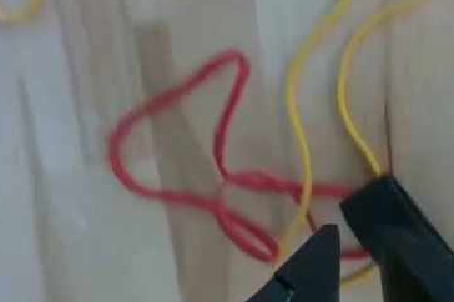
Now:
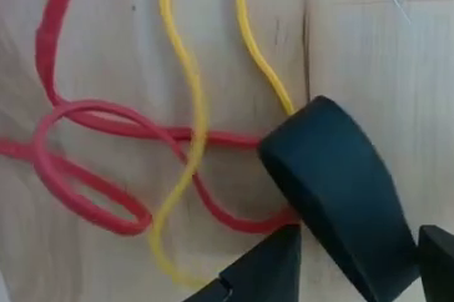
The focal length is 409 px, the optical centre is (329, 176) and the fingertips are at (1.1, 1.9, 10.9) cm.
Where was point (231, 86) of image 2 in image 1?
[332, 150]
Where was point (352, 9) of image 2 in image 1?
[422, 95]
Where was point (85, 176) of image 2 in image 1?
[237, 220]
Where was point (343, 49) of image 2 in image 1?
[415, 123]
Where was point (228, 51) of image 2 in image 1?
[332, 130]
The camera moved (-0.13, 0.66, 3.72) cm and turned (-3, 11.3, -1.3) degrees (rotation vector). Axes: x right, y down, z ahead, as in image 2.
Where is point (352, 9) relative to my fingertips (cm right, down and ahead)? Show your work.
Same point in image 1: (422, 95)
Lens distortion: small
Corrected for the turn = (422, 95) rotated by (3, -11.3, 1.3) degrees = (342, 76)
Shift in y = 76 − 9 = 67 px
Pixels from centre = 76 − 176 = -100 px
Depth = (focal length × move down − pixels from centre × move ahead) ÷ shift = (409 × 0.66 − (-100) × 3.72) ÷ 67 = (269.94 − (-372)) ÷ 67 = 641.94 ÷ 67 = 9.6 cm
Right of the camera = (x − centre x) × depth ÷ focal length = (352 − 329) × 9.6 ÷ 409 = 0.5 cm
Down from the camera = (y − centre y) × depth ÷ focal length = (9 − 176) × 9.6 ÷ 409 = -3.9 cm
Offset = (right, down, depth) − fingertips = (0.5, -3.9, 9.6) − (1.1, 1.9, 10.9) = (-0.6, -5.8, -1.3) cm
Would closing now pinch that exact spot? no
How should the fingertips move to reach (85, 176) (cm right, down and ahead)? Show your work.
Same point in image 1: (237, 220)
Lens distortion: small
Corrected for the turn = (237, 220) rotated by (3, -11.3, 1.3) degrees = (147, 197)
Shift in x = 147 − 85 = 62 px
Pixels from centre = 147 − 329 = -182 px
Depth = (focal length × move right − pixels from centre × move ahead) ÷ shift = (409 × (-0.13) − (-182) × 3.72) ÷ 62 = (-53.17 − (-677.04)) ÷ 62 = 623.87 ÷ 62 = 10.1 cm
Right of the camera = (x − centre x) × depth ÷ focal length = (85 − 329) × 10.1 ÷ 409 = -6.0 cm
Down from the camera = (y − centre y) × depth ÷ focal length = (176 − 176) × 10.1 ÷ 409 = 0.0 cm
Offset = (right, down, depth) − fingertips = (-6.0, 0.0, 10.1) − (1.1, 1.9, 10.9) = (-7.1, -1.9, -0.8) cm
Would closing now pinch that exact spot? no
